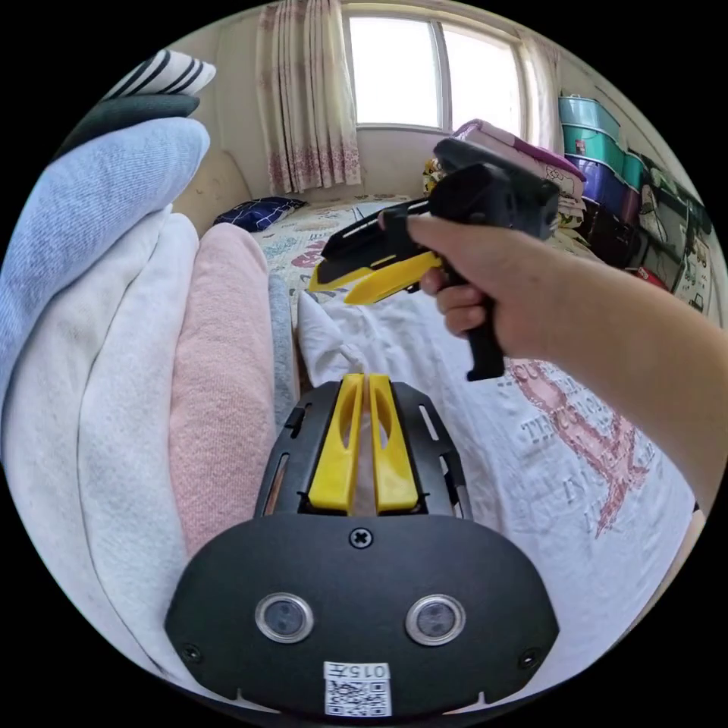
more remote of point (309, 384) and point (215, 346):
point (309, 384)
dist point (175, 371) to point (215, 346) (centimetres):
2.5
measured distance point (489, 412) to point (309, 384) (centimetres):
20.5
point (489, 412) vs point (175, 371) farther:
point (489, 412)
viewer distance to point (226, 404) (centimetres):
8.3
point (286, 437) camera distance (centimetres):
8.0
